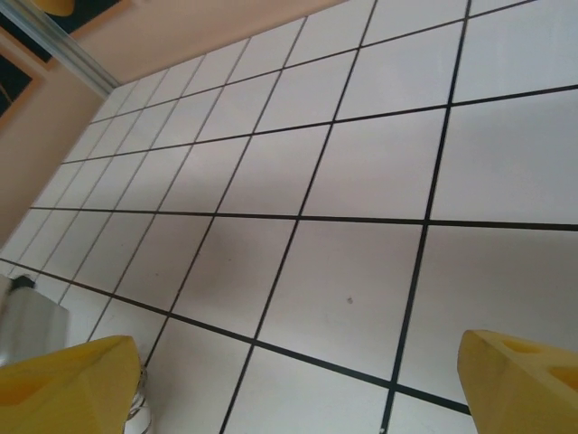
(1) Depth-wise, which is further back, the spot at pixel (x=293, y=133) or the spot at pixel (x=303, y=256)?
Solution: the spot at pixel (x=293, y=133)
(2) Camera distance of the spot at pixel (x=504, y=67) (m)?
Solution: 0.256 meters
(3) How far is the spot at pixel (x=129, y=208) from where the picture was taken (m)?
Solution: 0.446 meters
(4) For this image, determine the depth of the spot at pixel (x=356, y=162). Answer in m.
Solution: 0.285 meters
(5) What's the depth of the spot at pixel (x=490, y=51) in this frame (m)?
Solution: 0.271 meters
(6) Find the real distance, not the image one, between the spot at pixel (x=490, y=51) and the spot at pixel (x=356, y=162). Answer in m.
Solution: 0.132 meters
